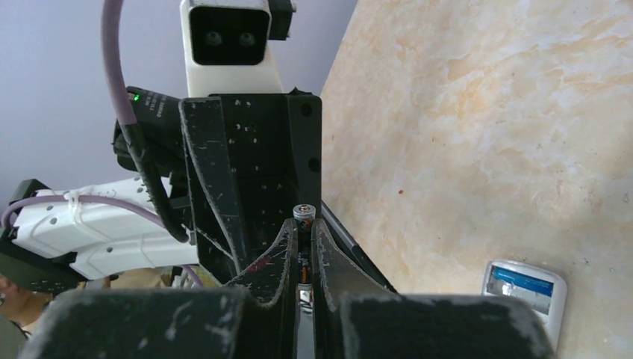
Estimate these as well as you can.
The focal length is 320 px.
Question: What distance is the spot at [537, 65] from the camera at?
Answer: Depth: 10.8 inches.

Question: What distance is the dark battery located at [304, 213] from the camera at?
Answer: Depth: 5.6 inches.

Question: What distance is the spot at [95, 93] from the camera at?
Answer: Depth: 22.0 inches.

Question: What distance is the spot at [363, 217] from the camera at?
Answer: Depth: 17.1 inches.

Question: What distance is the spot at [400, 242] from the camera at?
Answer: Depth: 14.4 inches.

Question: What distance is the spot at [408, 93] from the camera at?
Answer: Depth: 16.3 inches.

